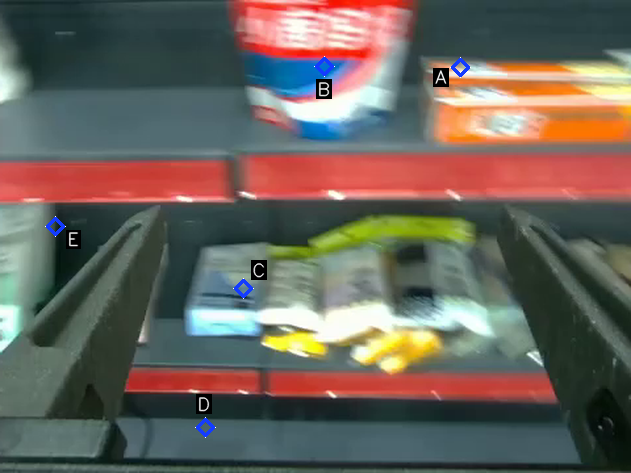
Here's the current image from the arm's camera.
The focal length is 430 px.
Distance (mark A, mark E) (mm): 805
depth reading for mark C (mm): 764
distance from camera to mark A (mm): 408
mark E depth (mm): 841
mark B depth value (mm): 354
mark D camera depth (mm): 991
